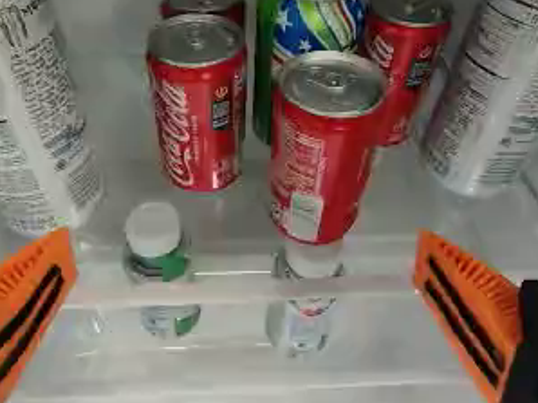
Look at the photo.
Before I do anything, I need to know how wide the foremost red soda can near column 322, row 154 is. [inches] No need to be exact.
About 2 inches.
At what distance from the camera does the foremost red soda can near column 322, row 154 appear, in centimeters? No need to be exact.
About 21 centimeters.
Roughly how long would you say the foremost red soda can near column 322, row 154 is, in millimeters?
About 113 millimeters.
